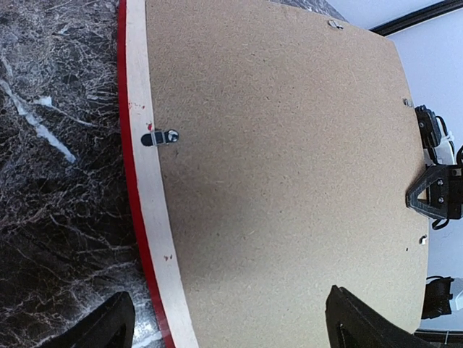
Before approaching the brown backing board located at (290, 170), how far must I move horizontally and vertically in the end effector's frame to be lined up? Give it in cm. 4.1 to the right, 2.4 up
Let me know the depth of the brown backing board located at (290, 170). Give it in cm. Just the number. 16.3
